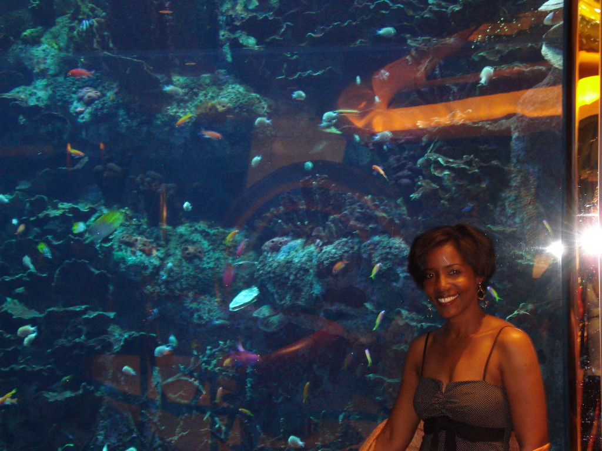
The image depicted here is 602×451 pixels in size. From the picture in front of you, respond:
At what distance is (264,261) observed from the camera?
400cm

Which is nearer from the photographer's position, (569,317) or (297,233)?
(569,317)

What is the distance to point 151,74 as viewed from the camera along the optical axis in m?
4.38

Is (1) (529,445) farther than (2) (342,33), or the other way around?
(2) (342,33)

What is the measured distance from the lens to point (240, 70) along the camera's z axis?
13.9 ft

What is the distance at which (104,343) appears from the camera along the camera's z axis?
4094mm

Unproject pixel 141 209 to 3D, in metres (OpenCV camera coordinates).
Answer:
(-1.55, -0.15, 4.29)

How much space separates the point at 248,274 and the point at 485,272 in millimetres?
2653

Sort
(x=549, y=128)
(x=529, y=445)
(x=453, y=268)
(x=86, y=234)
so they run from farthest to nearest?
(x=86, y=234)
(x=549, y=128)
(x=453, y=268)
(x=529, y=445)

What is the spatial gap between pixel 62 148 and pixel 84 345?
198cm

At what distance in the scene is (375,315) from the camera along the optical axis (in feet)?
12.2

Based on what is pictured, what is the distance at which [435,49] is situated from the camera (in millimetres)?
3748

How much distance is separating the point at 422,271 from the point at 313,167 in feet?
7.90

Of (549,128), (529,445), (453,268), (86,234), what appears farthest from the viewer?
(86,234)

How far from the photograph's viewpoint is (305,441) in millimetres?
3697

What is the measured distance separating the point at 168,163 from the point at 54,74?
5.39 ft

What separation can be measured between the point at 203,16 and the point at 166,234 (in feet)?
7.08

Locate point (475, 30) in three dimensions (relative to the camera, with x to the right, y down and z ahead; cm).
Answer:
(146, -163, 368)

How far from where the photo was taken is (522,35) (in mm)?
3621

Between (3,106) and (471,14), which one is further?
(3,106)

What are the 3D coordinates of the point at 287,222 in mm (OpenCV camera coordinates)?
(-118, -29, 3936)

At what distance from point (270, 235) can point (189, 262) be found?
0.81 m

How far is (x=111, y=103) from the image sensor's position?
4.46m
